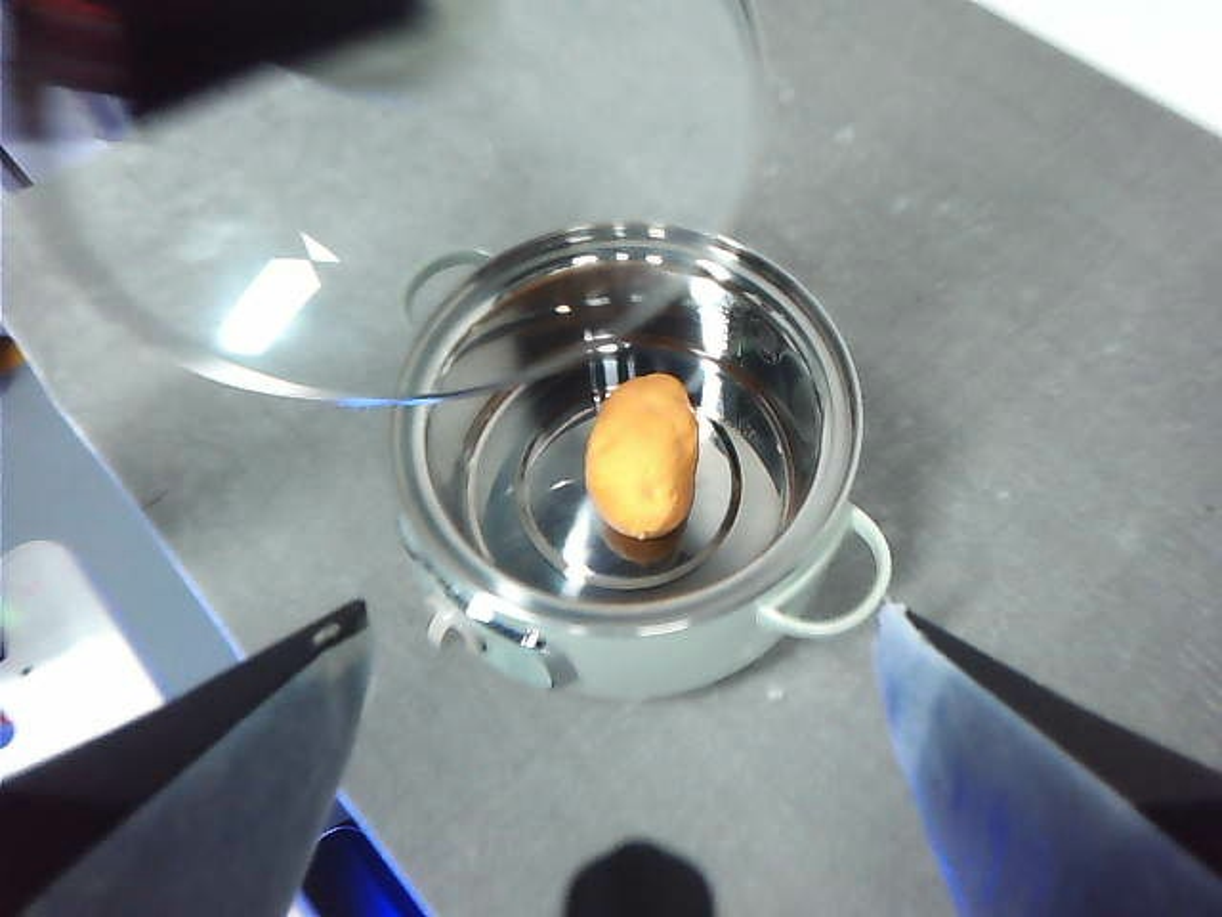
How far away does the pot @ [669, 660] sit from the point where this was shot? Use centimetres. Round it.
41 centimetres
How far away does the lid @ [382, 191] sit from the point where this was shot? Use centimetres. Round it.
69 centimetres
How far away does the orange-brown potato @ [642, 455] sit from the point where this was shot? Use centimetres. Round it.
45 centimetres
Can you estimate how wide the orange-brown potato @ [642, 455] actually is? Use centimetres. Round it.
6 centimetres
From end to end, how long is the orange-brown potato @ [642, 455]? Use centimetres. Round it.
9 centimetres
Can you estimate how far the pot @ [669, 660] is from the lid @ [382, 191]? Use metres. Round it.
0.47 metres
